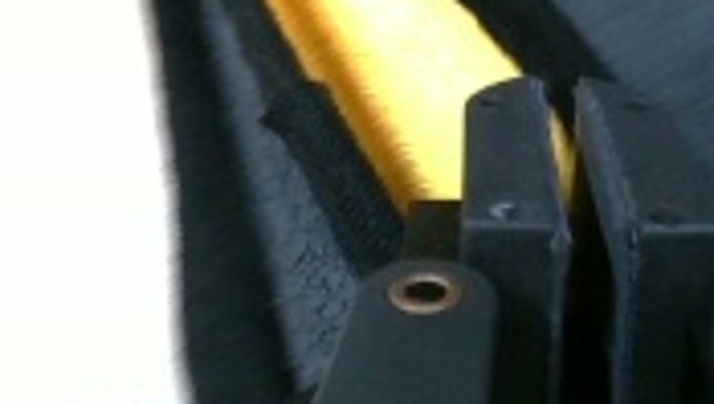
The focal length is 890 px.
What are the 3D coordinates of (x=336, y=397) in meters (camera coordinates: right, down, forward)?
(-0.001, 0.013, 0.061)

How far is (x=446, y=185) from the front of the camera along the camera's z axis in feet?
0.341

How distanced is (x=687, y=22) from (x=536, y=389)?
2.68 inches

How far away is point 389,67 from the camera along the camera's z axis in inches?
4.72

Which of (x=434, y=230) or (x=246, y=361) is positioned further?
(x=246, y=361)

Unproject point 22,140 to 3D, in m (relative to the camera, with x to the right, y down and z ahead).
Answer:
(-0.061, -0.012, 0.172)

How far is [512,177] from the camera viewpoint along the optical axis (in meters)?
0.080

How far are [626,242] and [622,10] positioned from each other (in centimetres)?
6.4

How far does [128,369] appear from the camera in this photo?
5.75 inches

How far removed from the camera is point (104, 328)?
0.495ft

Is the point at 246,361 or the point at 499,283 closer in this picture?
the point at 499,283

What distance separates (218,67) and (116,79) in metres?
0.031

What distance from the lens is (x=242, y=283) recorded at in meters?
0.122

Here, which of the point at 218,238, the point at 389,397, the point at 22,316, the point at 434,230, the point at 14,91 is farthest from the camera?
the point at 14,91

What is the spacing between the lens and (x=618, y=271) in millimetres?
75

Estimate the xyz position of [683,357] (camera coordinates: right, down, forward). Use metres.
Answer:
(0.027, 0.013, 0.072)

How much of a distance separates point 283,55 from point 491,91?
0.135ft

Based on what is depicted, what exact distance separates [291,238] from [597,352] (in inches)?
1.84

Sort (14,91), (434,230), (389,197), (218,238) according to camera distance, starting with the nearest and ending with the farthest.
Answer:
(434,230)
(389,197)
(218,238)
(14,91)

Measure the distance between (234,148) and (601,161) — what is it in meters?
0.068

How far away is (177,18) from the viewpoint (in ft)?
0.540

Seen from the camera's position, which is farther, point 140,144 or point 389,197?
point 140,144

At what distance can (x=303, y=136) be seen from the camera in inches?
4.54
